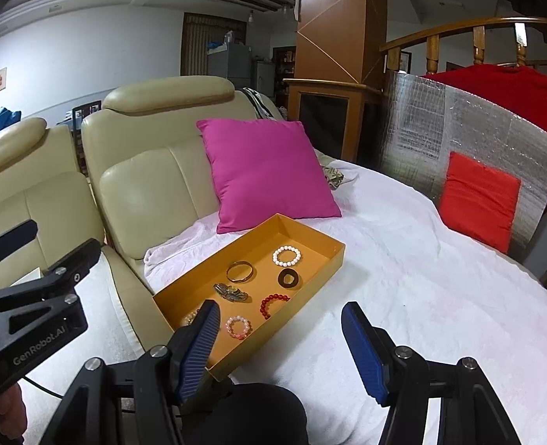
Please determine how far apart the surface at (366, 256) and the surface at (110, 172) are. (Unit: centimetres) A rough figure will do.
74 centimetres
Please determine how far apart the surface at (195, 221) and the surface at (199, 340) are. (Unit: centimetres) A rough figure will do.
61 centimetres
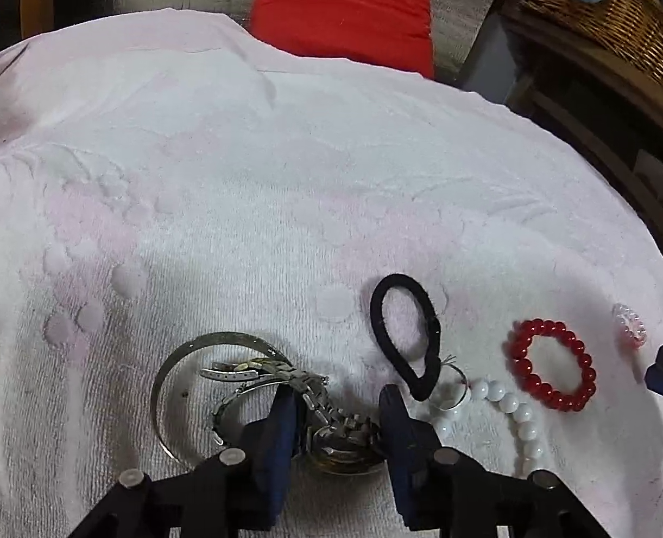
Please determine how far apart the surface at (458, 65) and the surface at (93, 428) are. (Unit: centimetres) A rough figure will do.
108 centimetres
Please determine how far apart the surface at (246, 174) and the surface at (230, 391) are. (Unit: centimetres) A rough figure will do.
13 centimetres
